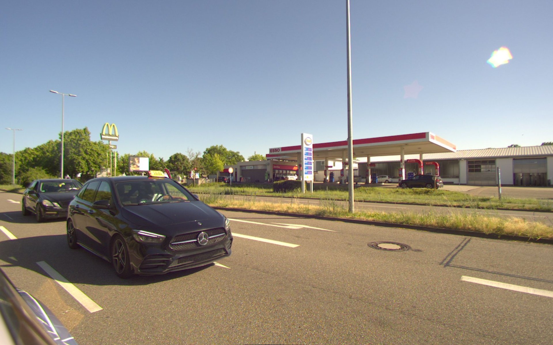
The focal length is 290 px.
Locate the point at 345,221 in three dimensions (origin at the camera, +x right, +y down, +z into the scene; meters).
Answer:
(2.32, 1.54, 9.12)

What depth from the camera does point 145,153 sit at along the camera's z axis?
71.0 metres

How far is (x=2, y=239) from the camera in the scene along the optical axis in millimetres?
7091

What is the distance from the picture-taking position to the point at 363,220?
8855mm

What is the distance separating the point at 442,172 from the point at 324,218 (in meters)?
49.3

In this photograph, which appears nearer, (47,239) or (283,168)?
(47,239)

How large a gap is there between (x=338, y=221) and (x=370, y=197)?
704 inches

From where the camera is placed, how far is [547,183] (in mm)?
44347

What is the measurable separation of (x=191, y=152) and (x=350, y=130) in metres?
40.0

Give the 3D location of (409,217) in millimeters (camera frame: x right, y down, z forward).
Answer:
(4001, 1318, 8405)

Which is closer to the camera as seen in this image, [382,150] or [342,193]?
[342,193]

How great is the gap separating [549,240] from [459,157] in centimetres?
5063

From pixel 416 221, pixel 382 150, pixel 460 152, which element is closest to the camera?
pixel 416 221

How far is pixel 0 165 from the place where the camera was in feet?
173

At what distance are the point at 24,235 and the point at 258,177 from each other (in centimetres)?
4943

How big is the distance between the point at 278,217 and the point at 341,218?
2336 millimetres

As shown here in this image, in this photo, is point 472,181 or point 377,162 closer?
point 472,181

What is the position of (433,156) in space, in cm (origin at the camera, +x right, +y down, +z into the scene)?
(3049, -272, 5437)

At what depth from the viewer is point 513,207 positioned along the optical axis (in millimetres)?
16246

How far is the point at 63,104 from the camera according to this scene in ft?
99.0

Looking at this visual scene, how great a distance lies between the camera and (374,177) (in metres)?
46.8

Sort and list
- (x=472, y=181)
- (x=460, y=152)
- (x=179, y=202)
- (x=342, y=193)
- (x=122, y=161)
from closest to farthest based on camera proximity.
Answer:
(x=179, y=202), (x=342, y=193), (x=472, y=181), (x=460, y=152), (x=122, y=161)

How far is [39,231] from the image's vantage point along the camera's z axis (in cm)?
832
